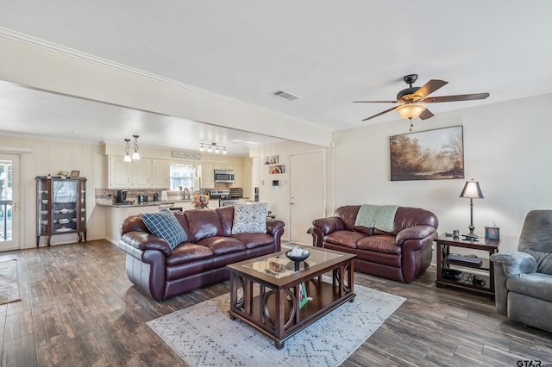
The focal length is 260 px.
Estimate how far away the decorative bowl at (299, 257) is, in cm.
261.7
